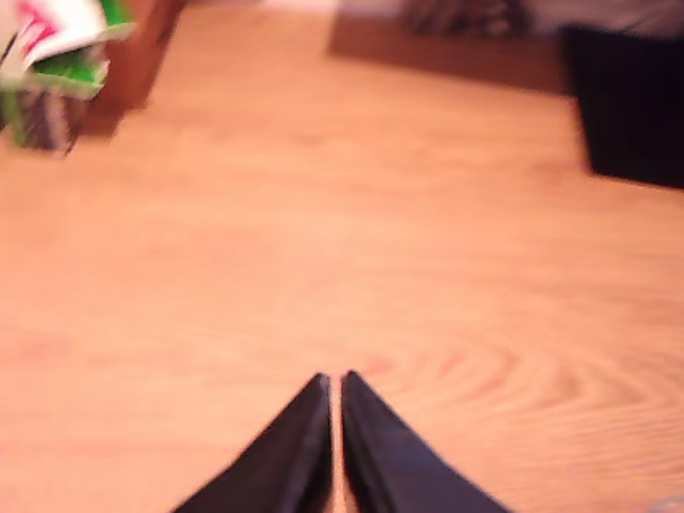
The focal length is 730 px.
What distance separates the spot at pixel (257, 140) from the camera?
44.9 cm from the camera.

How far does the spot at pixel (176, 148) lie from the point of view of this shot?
The spot at pixel (176, 148) sits about 43.3 cm away.

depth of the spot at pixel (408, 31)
It's roughly 56.7 cm from the lens.

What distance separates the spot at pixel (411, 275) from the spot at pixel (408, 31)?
It's about 25.5 cm.

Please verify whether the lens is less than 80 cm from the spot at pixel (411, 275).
yes

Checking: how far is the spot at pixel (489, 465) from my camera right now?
About 32.2 cm from the camera.

